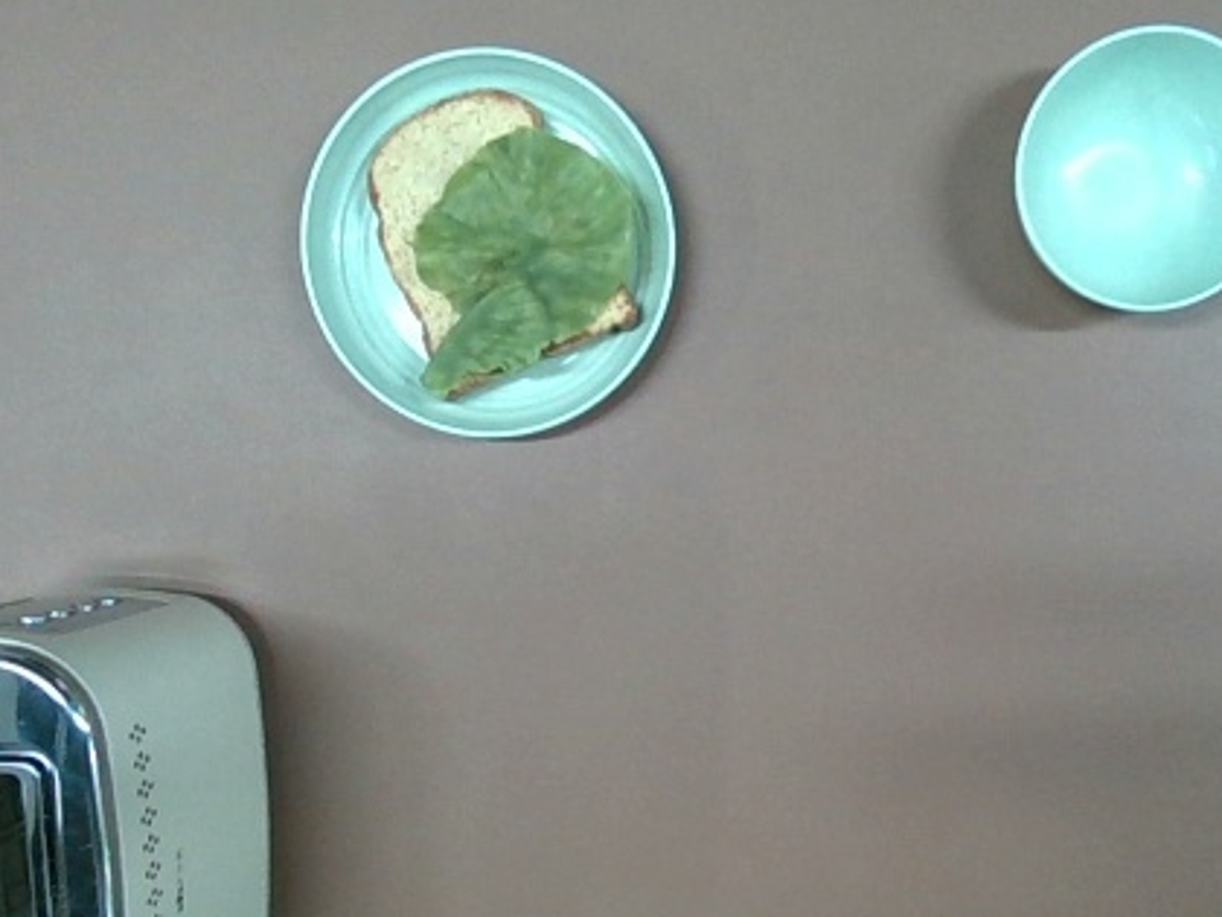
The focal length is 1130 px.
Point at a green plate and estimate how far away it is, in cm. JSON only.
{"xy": [365, 318], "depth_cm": 61.0}
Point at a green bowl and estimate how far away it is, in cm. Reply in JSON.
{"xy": [1156, 152], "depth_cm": 58.8}
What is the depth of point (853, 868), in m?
0.668
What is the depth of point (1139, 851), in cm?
66.2
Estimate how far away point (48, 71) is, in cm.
60.5
